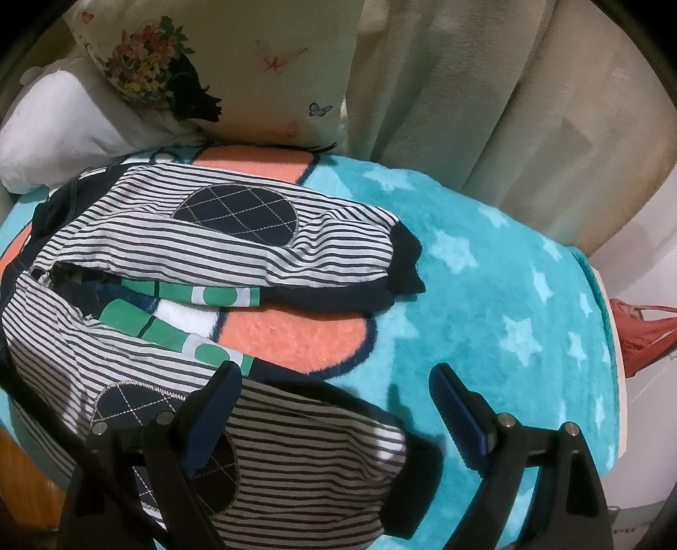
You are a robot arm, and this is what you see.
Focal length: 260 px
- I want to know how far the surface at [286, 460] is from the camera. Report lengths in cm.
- I'd say 12 centimetres.
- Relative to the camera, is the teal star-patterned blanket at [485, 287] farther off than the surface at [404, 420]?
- yes
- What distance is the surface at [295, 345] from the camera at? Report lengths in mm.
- It's roughly 166 millimetres from the lens.
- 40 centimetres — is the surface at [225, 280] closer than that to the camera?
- yes
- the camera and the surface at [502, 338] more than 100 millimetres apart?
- yes
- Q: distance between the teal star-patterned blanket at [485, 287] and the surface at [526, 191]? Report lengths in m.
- Looks like 0.20 metres.
